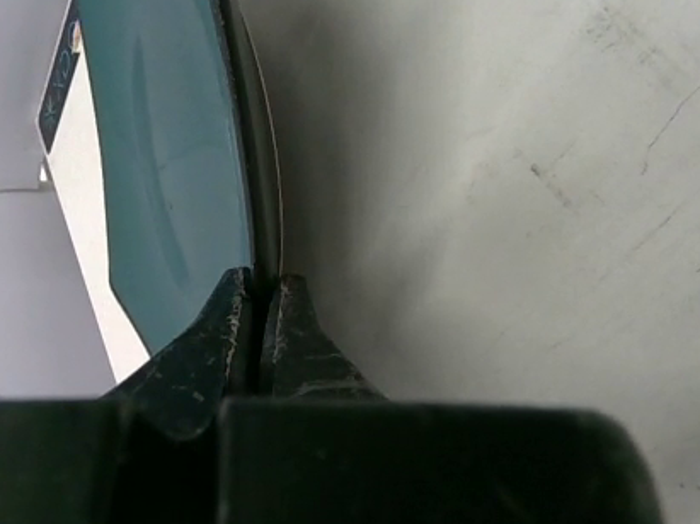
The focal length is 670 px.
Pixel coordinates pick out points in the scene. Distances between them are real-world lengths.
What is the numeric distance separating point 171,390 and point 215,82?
97mm

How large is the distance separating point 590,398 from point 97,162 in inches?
10.77

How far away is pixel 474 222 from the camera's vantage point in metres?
0.16

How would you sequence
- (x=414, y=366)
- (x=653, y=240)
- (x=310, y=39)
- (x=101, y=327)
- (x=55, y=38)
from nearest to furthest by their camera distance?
(x=653, y=240) < (x=414, y=366) < (x=310, y=39) < (x=101, y=327) < (x=55, y=38)

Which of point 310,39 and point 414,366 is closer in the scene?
point 414,366

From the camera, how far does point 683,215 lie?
12.2cm

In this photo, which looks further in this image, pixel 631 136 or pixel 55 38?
pixel 55 38

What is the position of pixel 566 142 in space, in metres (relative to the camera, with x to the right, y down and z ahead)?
(0.044, -0.025, 0.138)

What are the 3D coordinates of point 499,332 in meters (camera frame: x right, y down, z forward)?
(0.033, 0.015, 0.153)

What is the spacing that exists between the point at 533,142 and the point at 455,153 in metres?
0.02

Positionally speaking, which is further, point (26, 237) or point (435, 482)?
point (26, 237)

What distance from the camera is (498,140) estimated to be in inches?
5.92

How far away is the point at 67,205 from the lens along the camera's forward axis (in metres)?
0.37

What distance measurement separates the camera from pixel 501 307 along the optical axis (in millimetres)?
152

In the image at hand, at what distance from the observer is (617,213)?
0.430ft

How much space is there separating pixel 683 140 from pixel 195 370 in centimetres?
9.3

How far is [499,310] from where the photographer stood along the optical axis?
153 mm

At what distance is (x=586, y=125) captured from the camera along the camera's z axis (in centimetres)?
13.4

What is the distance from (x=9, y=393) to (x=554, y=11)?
32.1 cm

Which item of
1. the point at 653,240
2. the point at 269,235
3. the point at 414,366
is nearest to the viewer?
the point at 653,240

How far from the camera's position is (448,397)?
0.540 feet

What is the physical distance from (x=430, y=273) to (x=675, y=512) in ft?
0.23

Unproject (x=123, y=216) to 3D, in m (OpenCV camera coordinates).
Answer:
(-0.081, -0.016, 0.234)
